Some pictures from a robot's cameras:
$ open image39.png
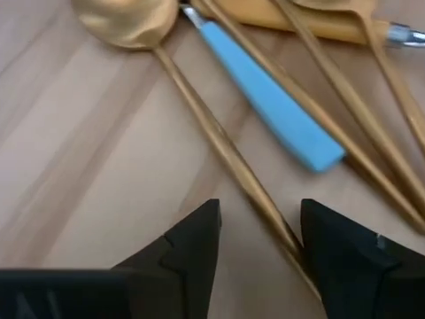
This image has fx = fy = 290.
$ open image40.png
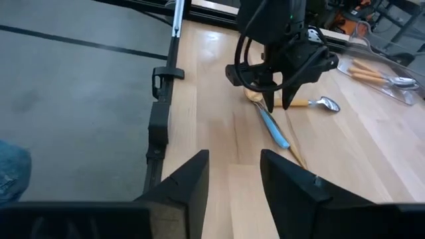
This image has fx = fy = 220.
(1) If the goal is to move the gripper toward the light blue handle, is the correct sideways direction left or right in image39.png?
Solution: Right
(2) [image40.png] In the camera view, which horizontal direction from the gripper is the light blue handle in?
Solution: Right
